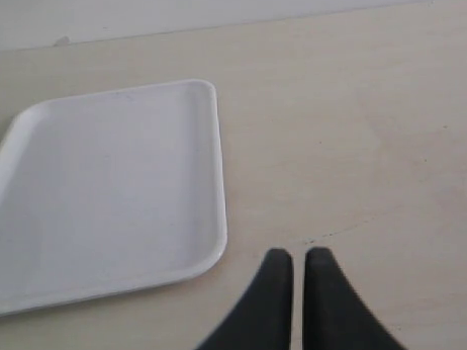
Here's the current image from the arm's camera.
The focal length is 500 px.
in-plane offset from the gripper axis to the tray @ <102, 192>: Left: 6 in, then down: 4 in.
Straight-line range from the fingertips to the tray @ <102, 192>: 13 in.
